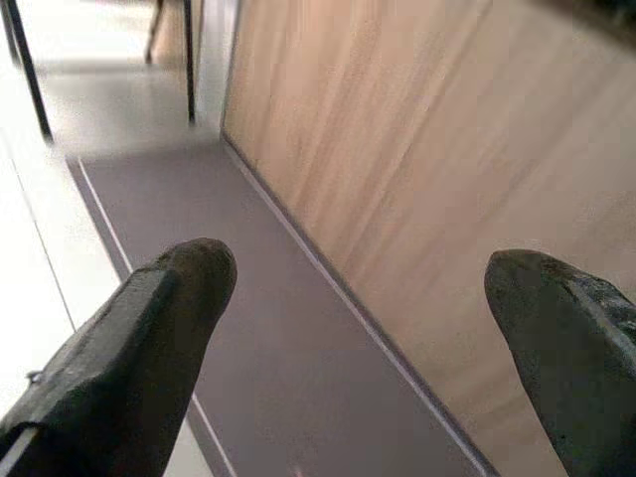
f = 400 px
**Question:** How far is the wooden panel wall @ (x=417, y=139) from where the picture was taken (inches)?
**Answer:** 30.2 inches

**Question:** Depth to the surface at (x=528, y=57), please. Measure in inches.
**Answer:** 22.8 inches

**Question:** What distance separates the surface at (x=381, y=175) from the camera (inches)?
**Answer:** 34.1 inches

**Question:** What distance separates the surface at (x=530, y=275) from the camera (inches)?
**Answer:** 3.3 inches

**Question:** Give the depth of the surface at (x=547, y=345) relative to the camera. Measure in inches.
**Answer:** 3.1 inches

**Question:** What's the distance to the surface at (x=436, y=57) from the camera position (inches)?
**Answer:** 27.0 inches

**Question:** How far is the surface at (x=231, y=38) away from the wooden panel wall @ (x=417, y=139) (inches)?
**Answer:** 26.1 inches

